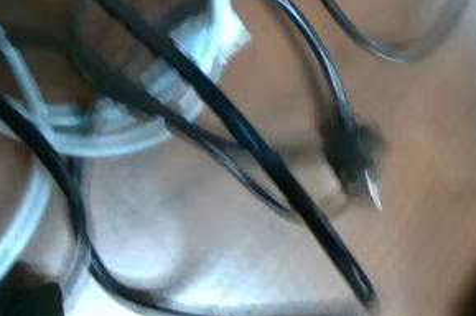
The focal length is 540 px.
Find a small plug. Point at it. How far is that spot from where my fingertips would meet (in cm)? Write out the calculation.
Where the fingertips would meet: at (275, 312), depth ~ 9.5 cm
Small plug: at (351, 140), depth ~ 21.2 cm
Ahead = object depth - fingertip depth = 21.2 - 9.5 = 11.7 cm
Right of the fingertips ~ 2.9 cm
Down from the fingertips ~ -2.7 cm
Straight-line distance = sqrt(ahead**2 + right**2 + down**2) = sqrt(11.7**2 + 2.9**2 + (-2.7)**2) = 12.4 cm
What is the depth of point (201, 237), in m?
0.18
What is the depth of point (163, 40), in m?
0.16
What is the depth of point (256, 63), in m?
0.19
